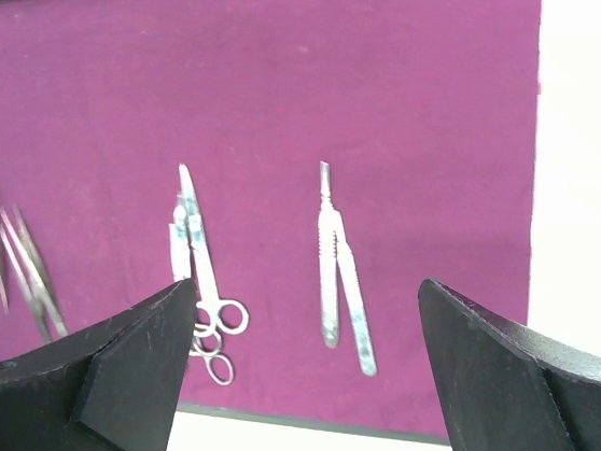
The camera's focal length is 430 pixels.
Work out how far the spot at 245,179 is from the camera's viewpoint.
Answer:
12.0 in
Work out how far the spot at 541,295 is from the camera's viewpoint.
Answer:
10.2 in
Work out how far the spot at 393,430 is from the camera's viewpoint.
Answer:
12.4 in
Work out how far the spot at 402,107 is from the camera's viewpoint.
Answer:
10.2 in
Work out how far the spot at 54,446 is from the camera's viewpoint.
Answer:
2.6 in
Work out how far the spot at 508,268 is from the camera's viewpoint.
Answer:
10.2 in
